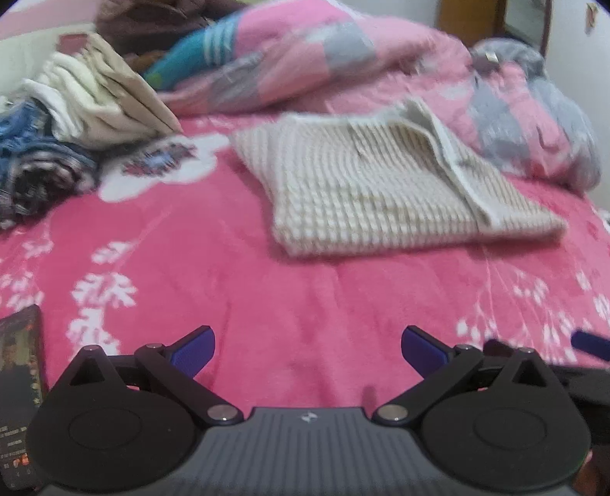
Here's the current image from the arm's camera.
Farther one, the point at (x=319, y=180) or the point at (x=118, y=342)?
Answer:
The point at (x=319, y=180).
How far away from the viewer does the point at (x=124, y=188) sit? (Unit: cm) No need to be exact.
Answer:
35 centimetres.
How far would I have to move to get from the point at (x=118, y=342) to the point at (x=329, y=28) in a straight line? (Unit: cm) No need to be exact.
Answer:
74 centimetres.
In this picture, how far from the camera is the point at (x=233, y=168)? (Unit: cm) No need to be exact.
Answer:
40 centimetres.
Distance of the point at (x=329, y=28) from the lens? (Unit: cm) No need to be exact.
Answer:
54 centimetres.
